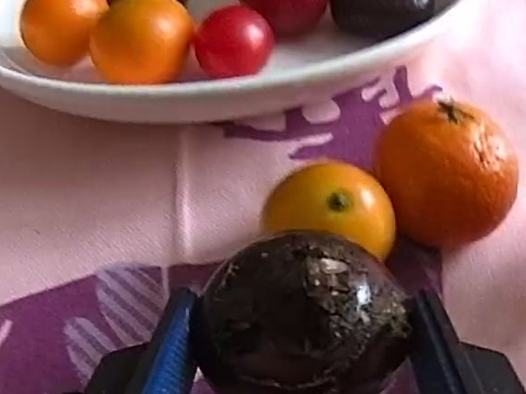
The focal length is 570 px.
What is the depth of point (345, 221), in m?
0.14
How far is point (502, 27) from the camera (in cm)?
25.6
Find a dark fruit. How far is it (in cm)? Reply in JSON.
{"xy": [302, 335], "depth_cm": 10.2}
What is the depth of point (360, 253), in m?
0.11
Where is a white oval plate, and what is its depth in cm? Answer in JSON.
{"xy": [69, 92], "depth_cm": 16.2}
